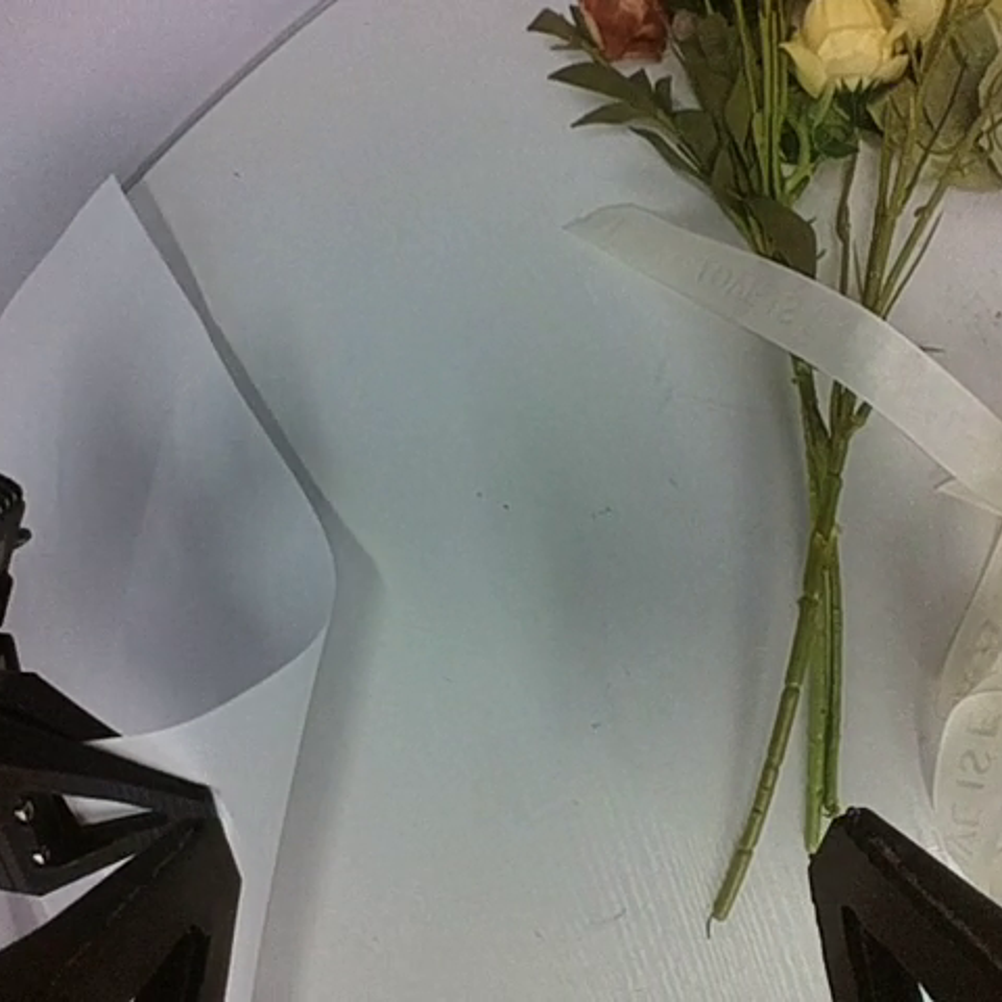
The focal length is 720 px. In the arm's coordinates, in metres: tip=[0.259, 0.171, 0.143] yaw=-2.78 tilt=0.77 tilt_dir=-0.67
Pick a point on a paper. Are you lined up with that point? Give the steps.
Paper: pixel (174, 575)
Going straight down, the gripper lands at: (734, 724)
Error right in the picture ~ -0.300 m
Error up in the picture ~ 0.060 m
Picture right, in the arm's axes = (cos(yaw), sin(yaw)) = (cos(-2.78), sin(-2.78)) = (-0.935, -0.354)
Picture up, in the arm's axes = (-sin(yaw), cos(yaw)) = (0.354, -0.935)
Move = error right * picture right + error up * picture up = -0.300 * (-0.935, -0.354) + 0.060 * (0.354, -0.935) = (0.302, 0.050) m
Target = tip + move = (0.259, 0.171) + (0.302, 0.050) = (0.561, 0.221) m
Length of the move = sqrt(0.302**2 + 0.050**2) = 0.306 m
Lined up (within 0.02 m)? 0.306 >= 0.02, so no
